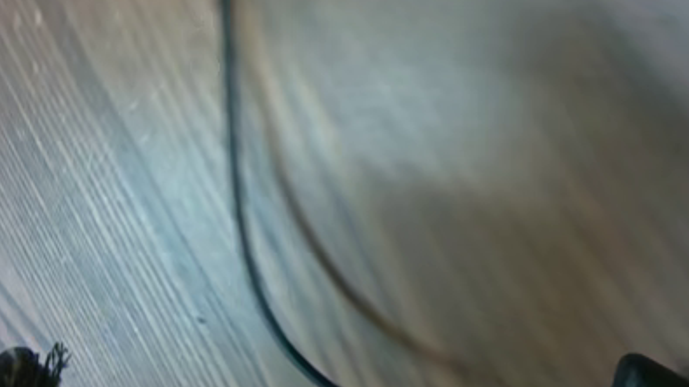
lens-to-spot at column 447, row 293 distance: 18.9 cm
sensor-to-spot at column 208, row 103 distance: 20.2 cm
the spot at column 208, row 103 to the spot at column 447, row 293 straight line: 10.7 cm
the spot at column 660, row 330 camera depth: 17.1 cm
how much farther the spot at column 96, row 211 is than the spot at column 443, row 164: 4.8 cm
d(the spot at column 660, row 330, the spot at column 96, row 211): 20.6 cm
sensor-to-spot at column 210, row 157 distance: 20.7 cm
